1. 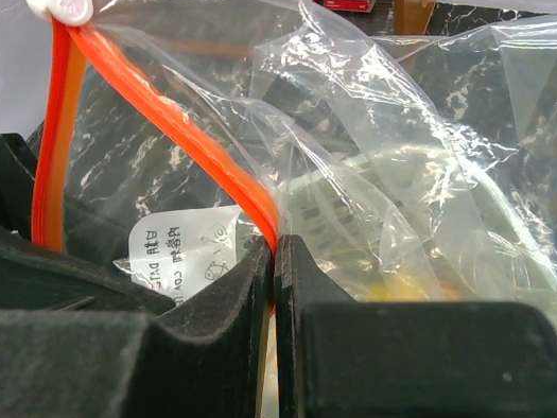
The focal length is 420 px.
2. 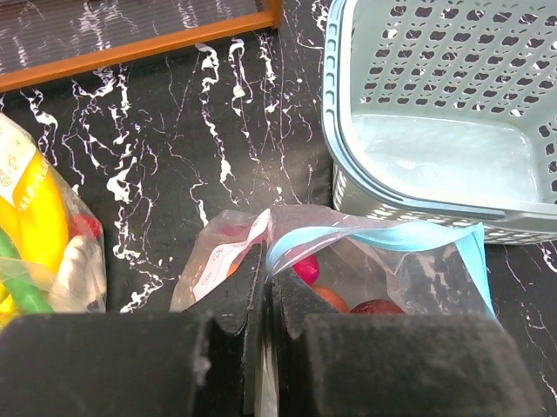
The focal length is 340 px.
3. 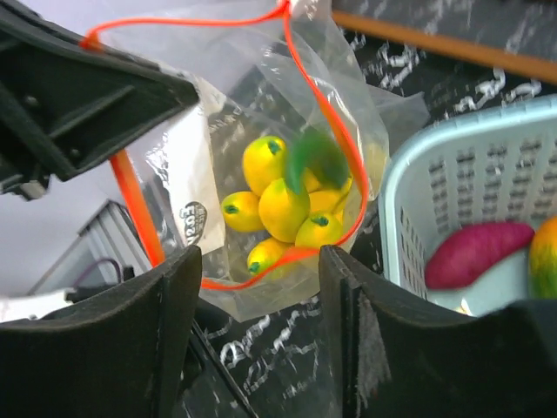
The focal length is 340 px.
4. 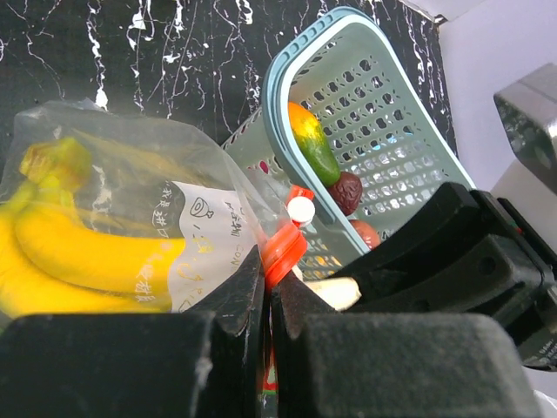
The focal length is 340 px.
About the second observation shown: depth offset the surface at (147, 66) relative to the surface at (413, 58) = 0.09 meters.
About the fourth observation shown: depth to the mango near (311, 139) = 0.40 meters.
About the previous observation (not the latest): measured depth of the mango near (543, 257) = 0.30 meters.
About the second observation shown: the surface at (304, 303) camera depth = 0.08 meters.
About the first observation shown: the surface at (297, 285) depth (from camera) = 0.10 meters.
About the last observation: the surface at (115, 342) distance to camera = 0.03 meters.
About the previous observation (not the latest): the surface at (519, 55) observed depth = 0.42 meters.
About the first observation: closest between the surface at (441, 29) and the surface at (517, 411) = The surface at (517, 411).
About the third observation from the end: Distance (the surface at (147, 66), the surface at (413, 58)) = 0.33 meters.
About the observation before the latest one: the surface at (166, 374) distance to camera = 0.10 meters.
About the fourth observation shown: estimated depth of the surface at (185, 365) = 0.03 meters.
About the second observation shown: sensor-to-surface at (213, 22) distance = 0.47 meters.
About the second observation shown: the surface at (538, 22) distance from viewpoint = 0.29 meters.
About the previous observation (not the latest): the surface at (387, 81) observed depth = 0.51 meters.
